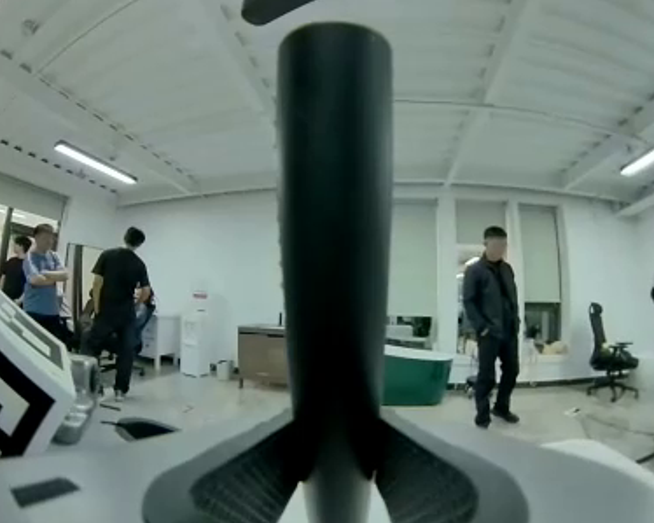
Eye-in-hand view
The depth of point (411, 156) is 291 centimeters.
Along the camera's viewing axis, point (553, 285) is 281 centimeters out.
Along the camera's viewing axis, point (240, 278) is 342 centimeters out.
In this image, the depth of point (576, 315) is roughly 254 centimeters.
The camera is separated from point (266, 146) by 280 centimeters.
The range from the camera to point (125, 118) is 215 centimeters.
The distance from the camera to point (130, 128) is 232 centimeters.
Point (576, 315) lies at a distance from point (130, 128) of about 571 centimeters.
